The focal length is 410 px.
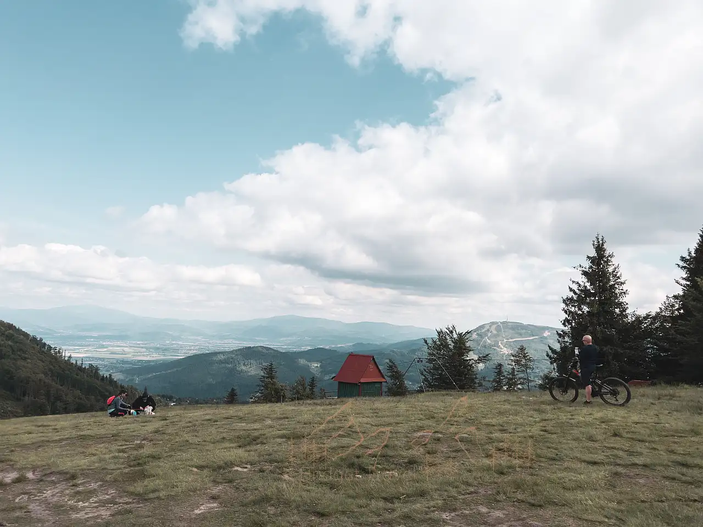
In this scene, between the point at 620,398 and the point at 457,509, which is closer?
the point at 457,509

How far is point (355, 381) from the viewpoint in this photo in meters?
51.0

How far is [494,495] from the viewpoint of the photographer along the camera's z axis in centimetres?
749

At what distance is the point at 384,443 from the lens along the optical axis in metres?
11.4

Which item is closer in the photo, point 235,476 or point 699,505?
point 699,505

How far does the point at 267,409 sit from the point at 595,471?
16431 millimetres

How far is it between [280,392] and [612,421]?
7104 centimetres

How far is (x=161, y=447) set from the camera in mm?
12516

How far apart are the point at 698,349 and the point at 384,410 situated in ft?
82.9

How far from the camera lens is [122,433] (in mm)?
15555

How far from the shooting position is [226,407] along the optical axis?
2616 cm

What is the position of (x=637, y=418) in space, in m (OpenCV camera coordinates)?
(9.28, 5.01, 13.44)

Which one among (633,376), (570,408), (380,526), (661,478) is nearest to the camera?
(380,526)

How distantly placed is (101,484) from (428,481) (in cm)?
728

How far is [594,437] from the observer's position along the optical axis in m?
11.1

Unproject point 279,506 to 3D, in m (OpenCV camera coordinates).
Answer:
(-1.29, 4.38, 7.48)

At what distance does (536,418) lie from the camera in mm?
14125

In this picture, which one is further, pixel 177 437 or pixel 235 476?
pixel 177 437

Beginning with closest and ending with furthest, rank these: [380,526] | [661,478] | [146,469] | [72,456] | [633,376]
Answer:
1. [380,526]
2. [661,478]
3. [146,469]
4. [72,456]
5. [633,376]

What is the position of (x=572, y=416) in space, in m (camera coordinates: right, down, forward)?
(7.47, 5.19, 14.01)

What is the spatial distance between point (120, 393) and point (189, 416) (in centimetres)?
575

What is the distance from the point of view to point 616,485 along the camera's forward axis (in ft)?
25.3

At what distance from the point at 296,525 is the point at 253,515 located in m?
0.91
